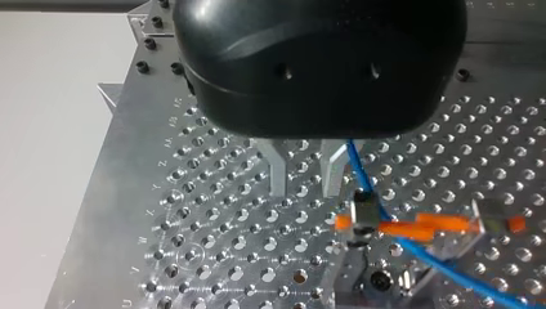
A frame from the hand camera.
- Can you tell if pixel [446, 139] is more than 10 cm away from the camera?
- Yes.
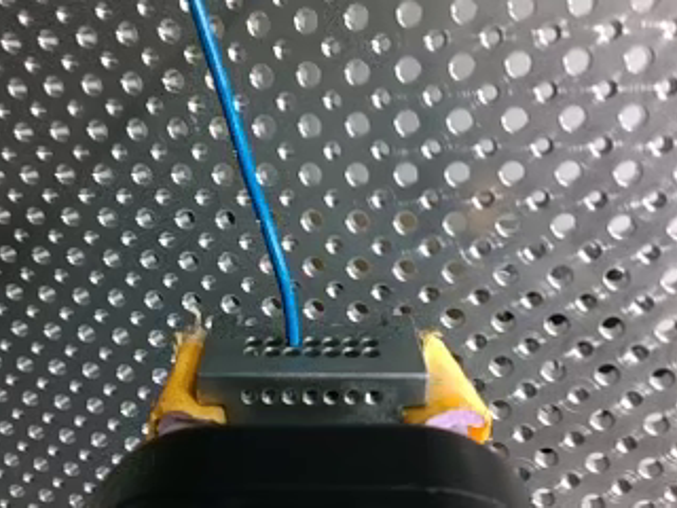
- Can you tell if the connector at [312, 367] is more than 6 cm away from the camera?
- Yes.
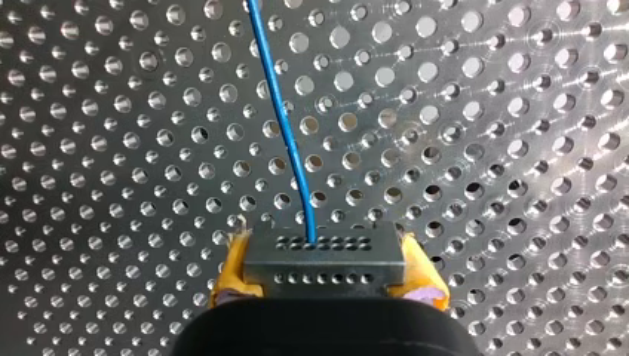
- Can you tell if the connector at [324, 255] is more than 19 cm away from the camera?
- No.
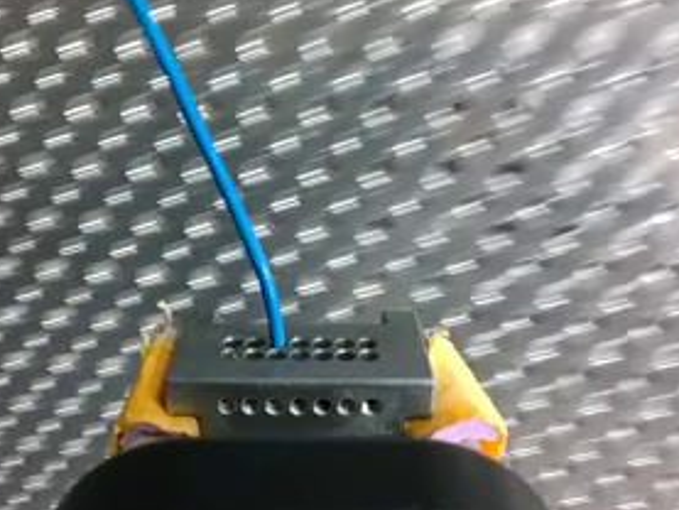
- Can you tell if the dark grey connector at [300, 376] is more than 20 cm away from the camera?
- No.
